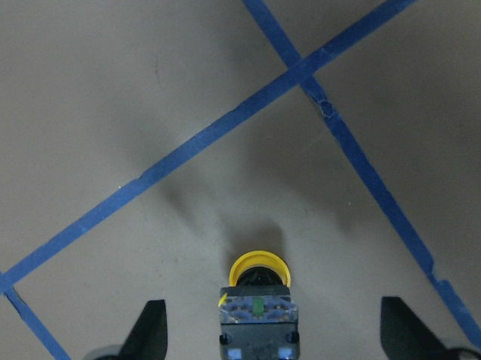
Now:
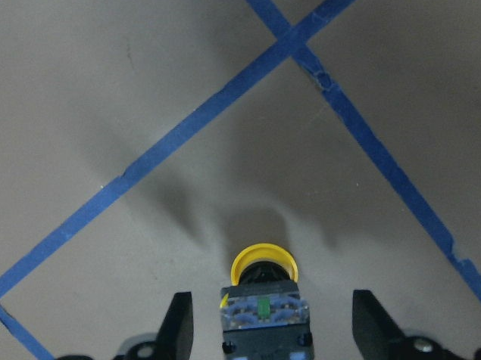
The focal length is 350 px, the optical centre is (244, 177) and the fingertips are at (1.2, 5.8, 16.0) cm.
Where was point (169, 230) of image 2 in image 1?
[177, 232]
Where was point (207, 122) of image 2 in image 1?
[220, 137]
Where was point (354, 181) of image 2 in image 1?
[347, 200]
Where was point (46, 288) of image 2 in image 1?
[59, 277]
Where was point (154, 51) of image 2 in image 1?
[178, 70]
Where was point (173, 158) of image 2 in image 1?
[186, 166]
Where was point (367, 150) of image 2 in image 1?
[360, 173]
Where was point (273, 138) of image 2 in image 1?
[277, 159]
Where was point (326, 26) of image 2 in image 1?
[332, 60]
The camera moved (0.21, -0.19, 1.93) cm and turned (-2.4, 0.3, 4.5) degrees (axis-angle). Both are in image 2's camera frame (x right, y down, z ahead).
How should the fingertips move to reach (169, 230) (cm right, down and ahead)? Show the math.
Match in image 1: (177, 232)
Lens distortion: small
With the camera's turn undone = (177, 232) rotated by (2.4, -0.3, -4.5) degrees = (179, 222)
Parallax in x = 179 - 169 = 10 px
Pixels from centre = 179 - 244 = -65 px
Depth = (focal length * move right - pixels from centre * move ahead) / parallax = (350 * 0.21 - (-65) * 1.93) / 10 = (73.5 - (-125.45)) / 10 = 198.95 / 10 = 19.9 cm
Right of the camera = (x - centre x) * depth / focal length = (169 - 244) * 19.9 / 350 = -4.3 cm
Down from the camera = (y - centre y) * depth / focal length = (230 - 177) * 19.9 / 350 = 3.0 cm
Offset = (right, down, depth) - fingertips = (-4.3, 3.0, 19.9) - (1.2, 5.8, 16.0) = (-5.5, -2.8, 3.9) cm
Would closing now pinch that exact spot? no
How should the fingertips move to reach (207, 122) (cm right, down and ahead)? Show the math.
Match in image 1: (220, 137)
Lens distortion: small
With the camera's turn undone = (220, 137) rotated by (2.4, -0.3, -4.5) degrees = (214, 124)
Parallax in x = 214 - 207 = 7 px, too small to triangulate
Estimated depth: about 18.6 cm
Right of the camera = (x - centre x) * depth / focal length = (207 - 244) * 18.6 / 350 = -2.0 cm
Down from the camera = (y - centre y) * depth / focal length = (122 - 177) * 18.6 / 350 = -2.9 cm
Offset = (right, down, depth) - fingertips = (-2.0, -2.9, 18.6) - (1.2, 5.8, 16.0) = (-3.2, -8.7, 2.6) cm
Would closing now pinch that exact spot? no
